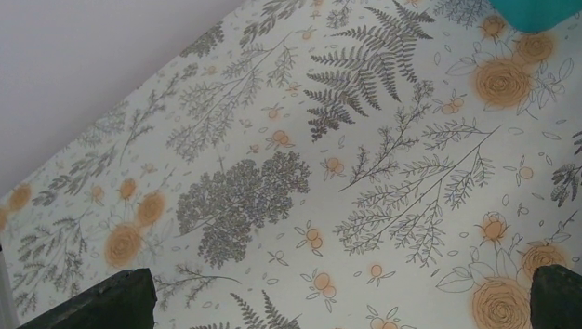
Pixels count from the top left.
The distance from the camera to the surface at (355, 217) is 12.5 inches.
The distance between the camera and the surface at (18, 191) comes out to 18.6 inches.
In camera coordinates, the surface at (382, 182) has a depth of 12.5 inches.
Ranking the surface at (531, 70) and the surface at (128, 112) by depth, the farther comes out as the surface at (128, 112).
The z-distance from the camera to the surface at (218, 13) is 18.0 inches.
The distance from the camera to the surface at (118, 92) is 18.5 inches.
